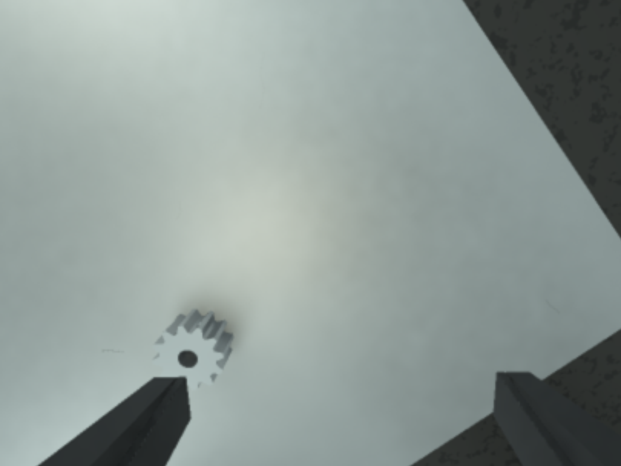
- camera to the spot at pixel (216, 252) distance pls
Give it in centimeters. Tell me briefly.
- 20.0 centimeters from the camera.
- The spot at pixel (253, 123) and the gear at (197, 339): distance? Give it in centimeters. Tell me briefly.
- About 10.5 centimeters, straight-line.
- How much distance separates the camera from the gear at (197, 339)? Give it in centimeters. Tell me briefly.
- 19.0 centimeters from the camera.
- Can you tell if the spot at pixel (612, 0) is closer to the camera than the spot at pixel (65, 281)? Reply YES or NO.
- YES
